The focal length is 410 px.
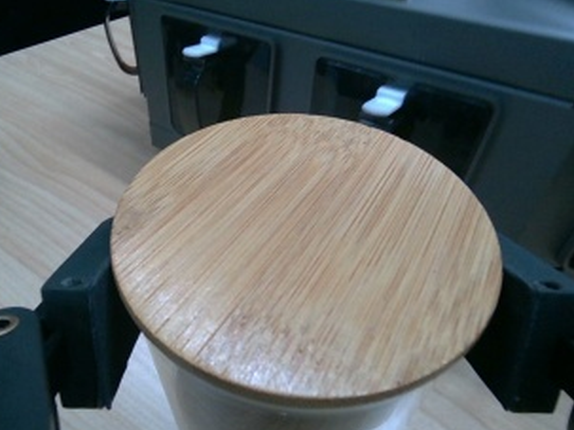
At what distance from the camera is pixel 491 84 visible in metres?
0.170

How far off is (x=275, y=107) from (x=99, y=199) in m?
0.155

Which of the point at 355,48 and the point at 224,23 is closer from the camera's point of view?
the point at 355,48

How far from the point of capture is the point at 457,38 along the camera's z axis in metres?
0.168

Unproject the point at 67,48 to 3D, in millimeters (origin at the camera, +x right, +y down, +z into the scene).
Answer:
(-281, -213, 498)

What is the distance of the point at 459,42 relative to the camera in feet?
0.553

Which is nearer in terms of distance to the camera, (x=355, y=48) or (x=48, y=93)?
(x=355, y=48)

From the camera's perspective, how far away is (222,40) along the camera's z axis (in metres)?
0.225

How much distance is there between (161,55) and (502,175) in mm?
209

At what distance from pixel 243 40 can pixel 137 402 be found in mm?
192

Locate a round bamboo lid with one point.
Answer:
[307, 256]

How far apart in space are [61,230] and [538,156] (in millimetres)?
274

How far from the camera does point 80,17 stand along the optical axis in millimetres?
1218

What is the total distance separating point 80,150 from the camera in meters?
0.338

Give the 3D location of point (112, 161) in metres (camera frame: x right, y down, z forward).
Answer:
(-0.145, -0.044, 0.329)

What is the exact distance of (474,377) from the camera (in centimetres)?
21.8

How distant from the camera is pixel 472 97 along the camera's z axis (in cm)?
17.4

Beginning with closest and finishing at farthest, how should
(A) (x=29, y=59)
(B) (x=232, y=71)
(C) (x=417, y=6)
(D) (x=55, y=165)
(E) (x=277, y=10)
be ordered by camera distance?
(C) (x=417, y=6) < (E) (x=277, y=10) < (B) (x=232, y=71) < (D) (x=55, y=165) < (A) (x=29, y=59)
